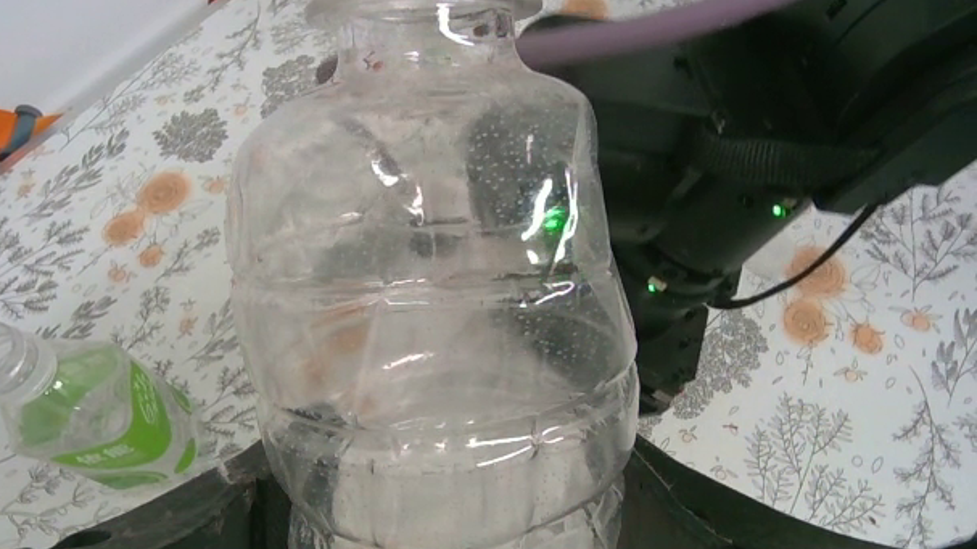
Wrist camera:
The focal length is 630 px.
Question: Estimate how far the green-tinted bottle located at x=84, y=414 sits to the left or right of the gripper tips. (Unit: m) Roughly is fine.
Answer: Something like 0.18 m to the left.

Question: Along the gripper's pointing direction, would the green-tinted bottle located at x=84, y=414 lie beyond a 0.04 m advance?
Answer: yes

